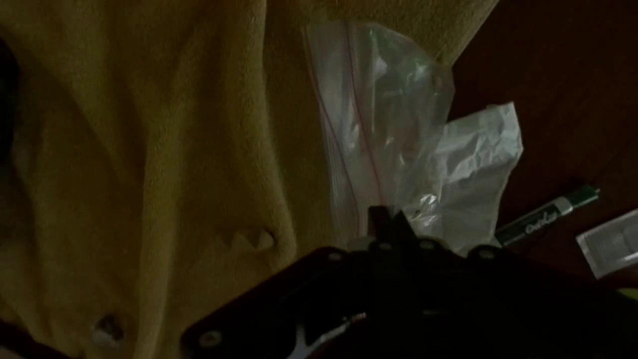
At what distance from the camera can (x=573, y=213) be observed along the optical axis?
373mm

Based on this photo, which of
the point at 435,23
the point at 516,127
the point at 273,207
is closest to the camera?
the point at 435,23

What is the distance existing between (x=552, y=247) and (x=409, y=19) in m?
0.281

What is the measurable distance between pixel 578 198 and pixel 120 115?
18.03 inches

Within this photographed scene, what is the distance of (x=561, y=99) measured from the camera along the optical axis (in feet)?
1.087

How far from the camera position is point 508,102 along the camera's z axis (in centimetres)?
33.7

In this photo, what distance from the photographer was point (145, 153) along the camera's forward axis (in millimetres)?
377

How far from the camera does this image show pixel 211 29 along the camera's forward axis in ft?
1.063

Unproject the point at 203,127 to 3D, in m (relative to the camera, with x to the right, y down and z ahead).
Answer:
(-0.117, -0.053, 0.365)

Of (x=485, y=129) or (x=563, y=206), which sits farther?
(x=563, y=206)

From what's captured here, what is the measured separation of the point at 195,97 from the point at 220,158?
65 mm

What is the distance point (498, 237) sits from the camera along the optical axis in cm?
38.1

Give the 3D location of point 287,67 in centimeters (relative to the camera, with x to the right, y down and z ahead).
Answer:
(-3.0, -10.5, 33.7)

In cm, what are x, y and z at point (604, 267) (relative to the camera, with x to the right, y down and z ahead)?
(30.5, 9.2, 39.3)

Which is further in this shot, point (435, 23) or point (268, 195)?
point (268, 195)

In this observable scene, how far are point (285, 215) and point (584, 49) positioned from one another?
31.4cm

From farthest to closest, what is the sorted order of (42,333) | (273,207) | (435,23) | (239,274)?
(42,333) > (239,274) > (273,207) > (435,23)

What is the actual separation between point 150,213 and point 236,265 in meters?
0.112

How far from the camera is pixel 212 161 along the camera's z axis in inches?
14.95

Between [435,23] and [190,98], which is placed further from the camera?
[190,98]

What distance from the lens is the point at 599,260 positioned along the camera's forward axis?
0.391m

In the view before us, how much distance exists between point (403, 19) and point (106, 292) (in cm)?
47.2

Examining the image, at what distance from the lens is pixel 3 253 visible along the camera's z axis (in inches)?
17.78
